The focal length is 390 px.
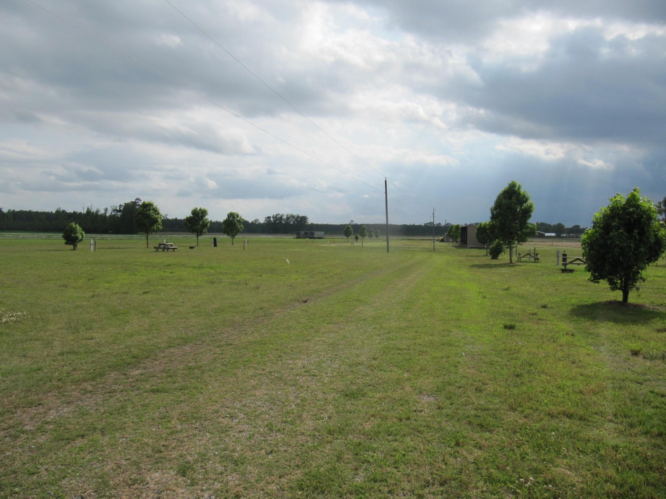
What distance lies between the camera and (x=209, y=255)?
38.3 meters

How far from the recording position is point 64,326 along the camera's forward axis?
9.18m

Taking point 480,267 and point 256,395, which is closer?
point 256,395

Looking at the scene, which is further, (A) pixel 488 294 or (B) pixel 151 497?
(A) pixel 488 294

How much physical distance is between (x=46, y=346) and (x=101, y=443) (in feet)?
15.9

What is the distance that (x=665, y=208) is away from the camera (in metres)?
49.7

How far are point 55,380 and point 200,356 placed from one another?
7.16 feet

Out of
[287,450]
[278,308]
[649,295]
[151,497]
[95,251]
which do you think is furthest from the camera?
[95,251]

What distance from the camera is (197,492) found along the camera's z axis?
10.8ft

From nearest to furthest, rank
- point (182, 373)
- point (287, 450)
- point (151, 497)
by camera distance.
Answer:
point (151, 497), point (287, 450), point (182, 373)

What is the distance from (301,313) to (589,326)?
743cm

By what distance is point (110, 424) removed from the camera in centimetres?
449

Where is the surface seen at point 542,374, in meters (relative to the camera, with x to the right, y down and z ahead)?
(3.30, 1.97, 6.07)

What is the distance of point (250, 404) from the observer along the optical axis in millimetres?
5012

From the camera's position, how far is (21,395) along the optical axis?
529 cm

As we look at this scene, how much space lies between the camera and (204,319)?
10367 mm

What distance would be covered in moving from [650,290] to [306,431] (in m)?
16.9

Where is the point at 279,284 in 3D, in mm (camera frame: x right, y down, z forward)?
(-2377, 1587, 17250)

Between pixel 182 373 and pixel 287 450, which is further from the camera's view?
pixel 182 373

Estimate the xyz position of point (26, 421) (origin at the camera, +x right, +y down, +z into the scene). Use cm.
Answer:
(-364, 204, 457)

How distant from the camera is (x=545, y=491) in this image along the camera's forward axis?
336 centimetres

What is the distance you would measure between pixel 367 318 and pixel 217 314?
14.0 ft

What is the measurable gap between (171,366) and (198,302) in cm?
653
